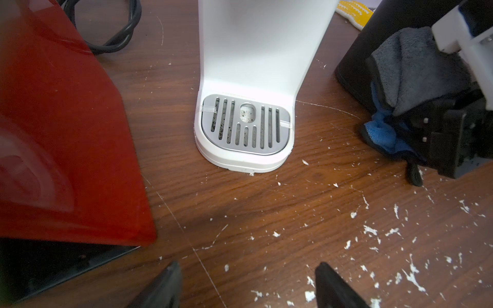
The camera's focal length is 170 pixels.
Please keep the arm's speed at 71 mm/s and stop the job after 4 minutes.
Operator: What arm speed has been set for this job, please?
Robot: The arm speed is set to 71 mm/s.
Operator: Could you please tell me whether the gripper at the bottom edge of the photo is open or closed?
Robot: It is open.
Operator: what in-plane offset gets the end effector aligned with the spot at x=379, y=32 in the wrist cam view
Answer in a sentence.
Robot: The move is 18.3 centimetres to the right and 12.9 centimetres up.
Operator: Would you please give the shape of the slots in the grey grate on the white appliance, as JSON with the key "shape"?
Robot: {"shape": "long and narrow"}
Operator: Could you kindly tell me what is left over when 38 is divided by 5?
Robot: A remainder of 3.
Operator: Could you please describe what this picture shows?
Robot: A white appliance with a slotted grey drip tray stands on a worn brown wood-look surface, with a glossy red object on the left and dark cloths and a black and white device on the right.
